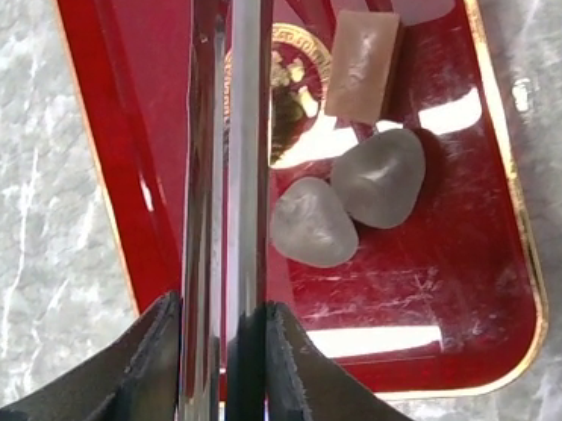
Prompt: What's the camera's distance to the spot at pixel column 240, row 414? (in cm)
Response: 12.6 cm

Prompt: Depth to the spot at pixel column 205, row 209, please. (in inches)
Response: 6.0 in

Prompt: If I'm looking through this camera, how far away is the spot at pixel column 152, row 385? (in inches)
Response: 3.9 in

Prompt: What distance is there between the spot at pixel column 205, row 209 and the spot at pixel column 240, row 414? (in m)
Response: 0.052 m

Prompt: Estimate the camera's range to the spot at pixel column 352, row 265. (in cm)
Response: 23.2 cm

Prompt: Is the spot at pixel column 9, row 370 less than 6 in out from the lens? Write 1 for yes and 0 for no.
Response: 0

